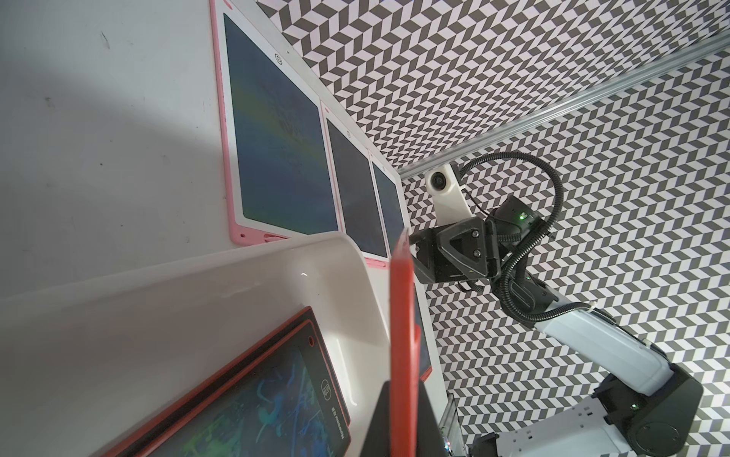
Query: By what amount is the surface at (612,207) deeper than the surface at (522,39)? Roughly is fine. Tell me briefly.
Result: Depth difference is 20 cm.
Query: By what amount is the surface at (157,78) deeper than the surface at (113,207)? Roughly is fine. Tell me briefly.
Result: Depth difference is 5 cm.
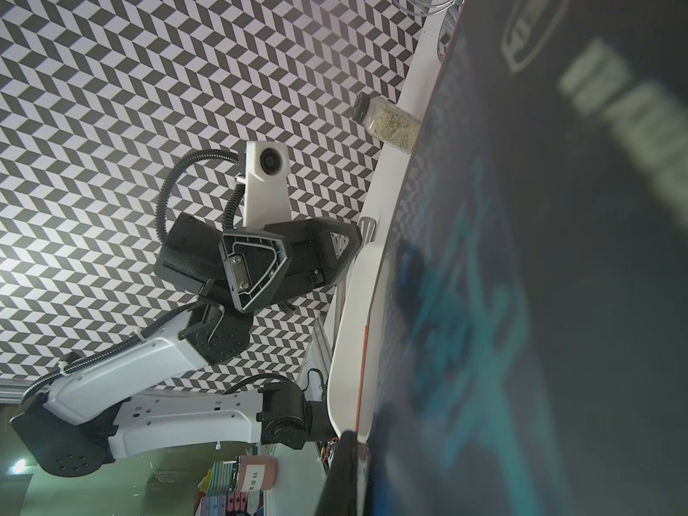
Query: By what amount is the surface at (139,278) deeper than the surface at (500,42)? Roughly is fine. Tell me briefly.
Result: Depth difference is 57 cm.
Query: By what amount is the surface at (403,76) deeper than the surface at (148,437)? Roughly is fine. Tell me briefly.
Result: Depth difference is 26 cm.
